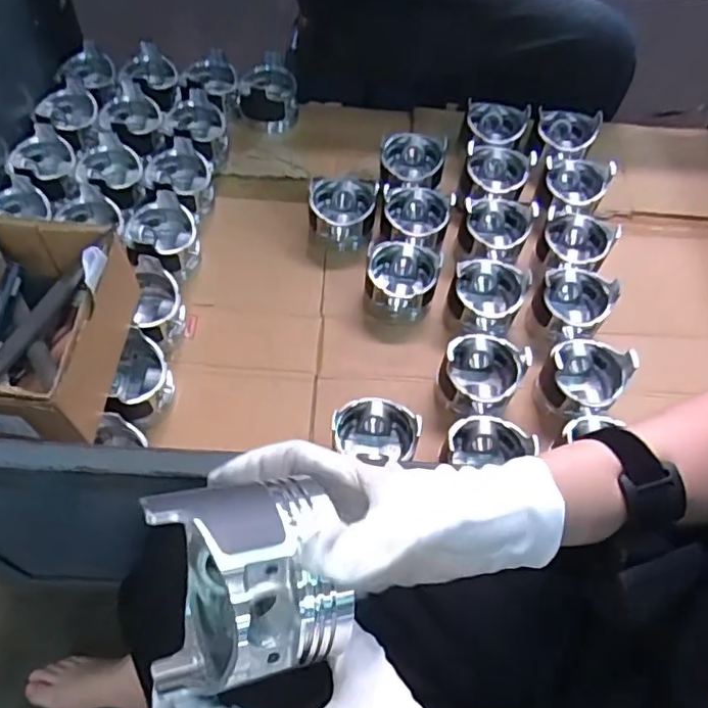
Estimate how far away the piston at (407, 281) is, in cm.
74.0
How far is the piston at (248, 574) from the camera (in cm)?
26.5
